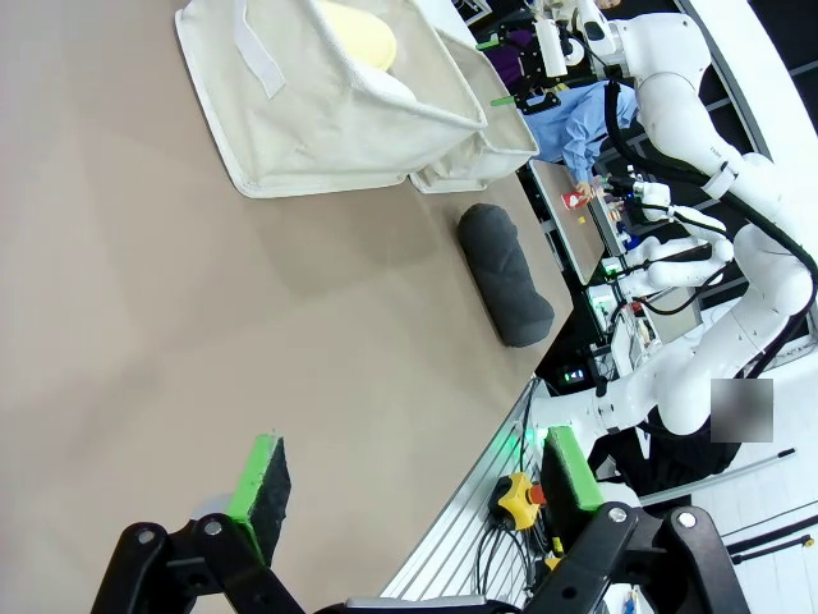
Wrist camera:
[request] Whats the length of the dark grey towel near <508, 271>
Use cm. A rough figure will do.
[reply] Approximately 21 cm.
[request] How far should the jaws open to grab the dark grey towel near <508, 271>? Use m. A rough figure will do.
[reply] 0.08 m or so.
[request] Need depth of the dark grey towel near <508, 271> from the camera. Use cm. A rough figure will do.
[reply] I'd estimate 62 cm.
